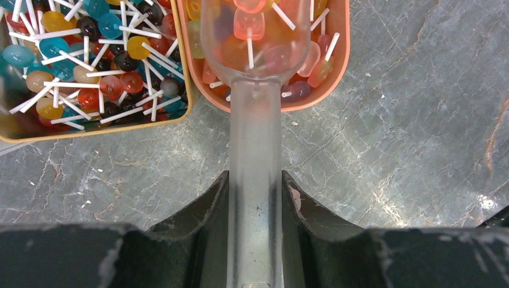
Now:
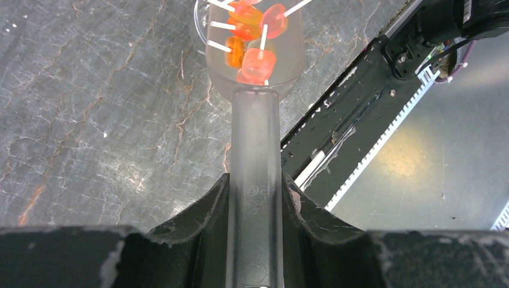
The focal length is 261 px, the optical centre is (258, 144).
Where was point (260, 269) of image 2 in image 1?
moved
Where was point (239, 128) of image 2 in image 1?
moved
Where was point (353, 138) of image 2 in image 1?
out of view
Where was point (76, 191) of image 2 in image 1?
out of view
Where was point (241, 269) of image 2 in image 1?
moved
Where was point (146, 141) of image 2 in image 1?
out of view
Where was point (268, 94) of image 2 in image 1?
moved
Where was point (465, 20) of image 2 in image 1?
out of view
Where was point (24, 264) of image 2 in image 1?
on the gripper
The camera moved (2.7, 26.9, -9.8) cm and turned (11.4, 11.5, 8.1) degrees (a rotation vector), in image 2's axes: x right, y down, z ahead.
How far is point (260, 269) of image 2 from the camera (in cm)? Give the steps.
Same point in image 1: it moved, so can't triangulate
Estimated depth ≈ 10.4 cm
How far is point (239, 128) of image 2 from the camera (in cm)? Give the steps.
Same point in image 1: it moved, so can't triangulate
Estimated depth ≈ 12.6 cm
